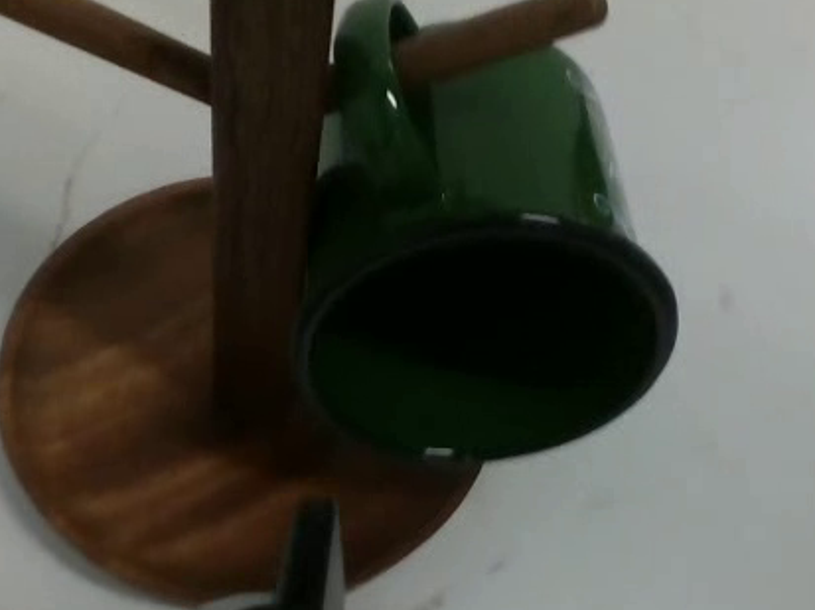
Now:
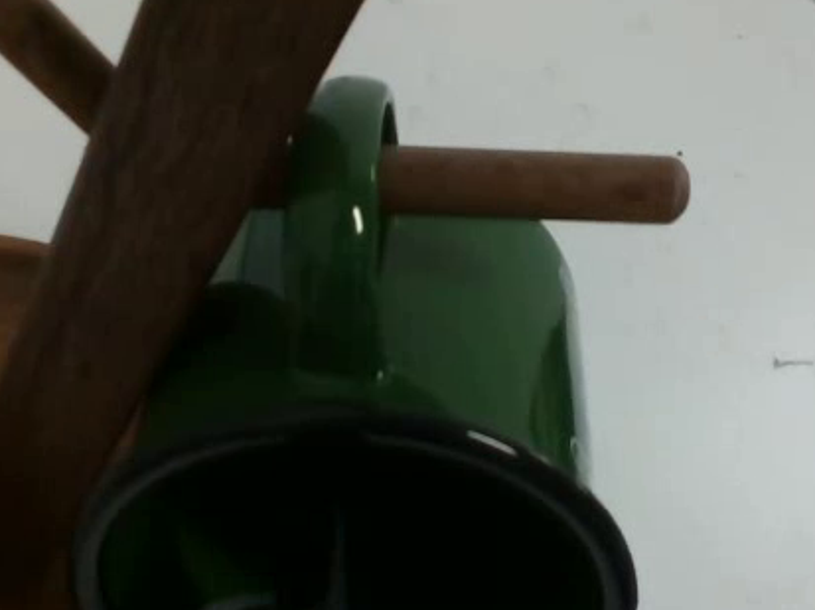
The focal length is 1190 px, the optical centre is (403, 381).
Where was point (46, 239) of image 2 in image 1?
[209, 176]
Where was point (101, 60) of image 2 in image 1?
[204, 57]
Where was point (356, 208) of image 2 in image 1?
[388, 91]
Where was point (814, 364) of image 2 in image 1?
out of view
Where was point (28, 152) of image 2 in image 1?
[178, 112]
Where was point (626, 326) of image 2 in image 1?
[698, 75]
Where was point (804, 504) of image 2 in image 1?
out of view
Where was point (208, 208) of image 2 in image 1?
[297, 128]
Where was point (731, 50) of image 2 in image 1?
out of view
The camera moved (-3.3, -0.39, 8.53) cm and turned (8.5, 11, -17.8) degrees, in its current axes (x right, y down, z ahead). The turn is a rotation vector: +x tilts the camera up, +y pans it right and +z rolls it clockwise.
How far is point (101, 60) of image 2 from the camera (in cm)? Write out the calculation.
In image 1: (204, 57)
Lens distortion: small
With the camera's turn undone = (204, 57) rotated by (-8.5, -11, 17.8) degrees = (58, 148)
Disparity in y = 148 − 60 = 88 px
Pixels from centre = 148 − 381 = -233 px
Depth = (focal length × move down − pixels from centre × move ahead) / disparity = (1190 × (-0.39) − (-233) × 8.53) / 88 = (-464.1 − (-1987.49)) / 88 = 1523.39 / 88 = 17.3 cm
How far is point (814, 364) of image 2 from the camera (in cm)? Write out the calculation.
In image 1: out of view, so can't triangulate
Depth by eye ≈ 45.8 cm
